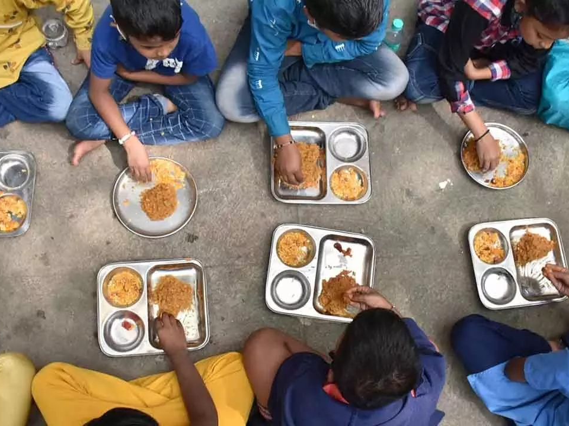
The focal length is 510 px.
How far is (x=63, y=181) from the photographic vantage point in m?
2.64

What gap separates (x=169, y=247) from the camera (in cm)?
262

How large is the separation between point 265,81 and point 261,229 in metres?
0.77

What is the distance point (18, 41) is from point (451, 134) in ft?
7.66

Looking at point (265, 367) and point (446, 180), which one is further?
point (446, 180)

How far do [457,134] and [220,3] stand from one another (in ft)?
5.17

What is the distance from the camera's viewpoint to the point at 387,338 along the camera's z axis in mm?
1680

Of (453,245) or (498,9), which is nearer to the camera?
(498,9)

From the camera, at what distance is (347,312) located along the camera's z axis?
259 centimetres

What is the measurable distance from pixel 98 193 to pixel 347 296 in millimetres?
1388

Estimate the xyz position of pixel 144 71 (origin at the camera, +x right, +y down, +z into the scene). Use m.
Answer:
(-0.69, -0.70, 2.50)

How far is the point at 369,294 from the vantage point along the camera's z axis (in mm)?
2417

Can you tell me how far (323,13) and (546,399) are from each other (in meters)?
1.98

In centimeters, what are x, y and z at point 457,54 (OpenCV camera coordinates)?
(83, -76, 244)

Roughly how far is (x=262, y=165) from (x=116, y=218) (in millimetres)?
813

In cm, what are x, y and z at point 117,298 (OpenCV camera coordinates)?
(-81, 42, 247)

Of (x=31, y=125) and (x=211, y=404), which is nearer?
(x=211, y=404)

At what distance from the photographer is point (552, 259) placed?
111 inches

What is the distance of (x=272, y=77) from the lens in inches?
98.1

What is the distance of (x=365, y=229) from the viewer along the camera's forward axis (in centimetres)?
279

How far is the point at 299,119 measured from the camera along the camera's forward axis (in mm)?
2854
